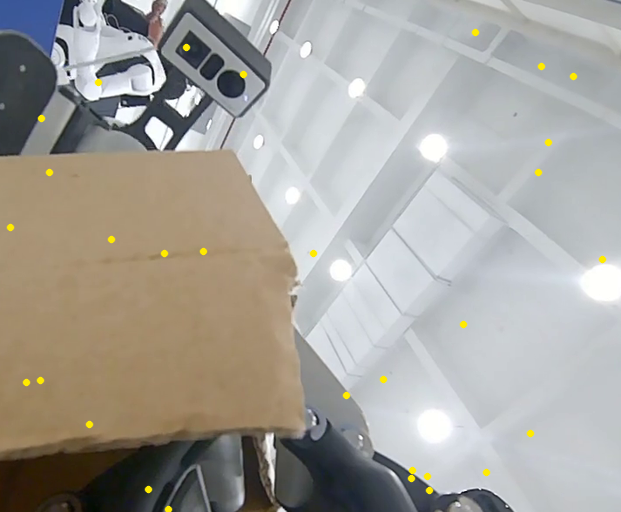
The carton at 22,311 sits 0.06 m from the camera.
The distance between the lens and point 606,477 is 4.33 m.
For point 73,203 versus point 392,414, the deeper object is point 392,414.
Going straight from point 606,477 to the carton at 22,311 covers 5.80 m.
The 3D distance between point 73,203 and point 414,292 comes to 6.83 m.
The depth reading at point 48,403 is 0.05 m.
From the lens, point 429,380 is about 6.18 m away.
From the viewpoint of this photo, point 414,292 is 6.69 m away.
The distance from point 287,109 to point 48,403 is 10.46 m.
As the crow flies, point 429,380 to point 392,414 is 0.85 m.
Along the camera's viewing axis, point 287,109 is 9.95 m out.
